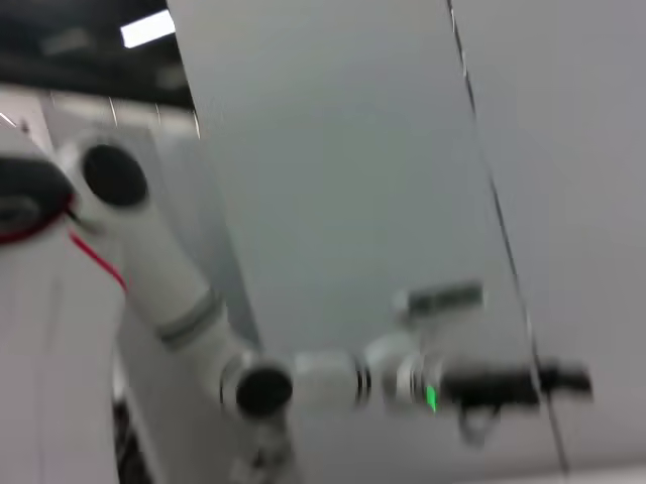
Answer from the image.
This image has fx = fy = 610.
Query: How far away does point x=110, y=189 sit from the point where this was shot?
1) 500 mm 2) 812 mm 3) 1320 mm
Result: 1
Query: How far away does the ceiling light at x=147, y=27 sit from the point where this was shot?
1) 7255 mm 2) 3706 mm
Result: 2
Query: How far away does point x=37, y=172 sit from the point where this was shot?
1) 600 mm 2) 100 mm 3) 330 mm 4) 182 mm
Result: 3
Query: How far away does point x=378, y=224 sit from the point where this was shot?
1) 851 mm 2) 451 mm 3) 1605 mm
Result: 1
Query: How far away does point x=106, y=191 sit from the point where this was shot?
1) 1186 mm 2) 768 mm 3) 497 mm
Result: 3
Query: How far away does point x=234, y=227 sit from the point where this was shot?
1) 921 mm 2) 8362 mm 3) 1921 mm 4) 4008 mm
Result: 1
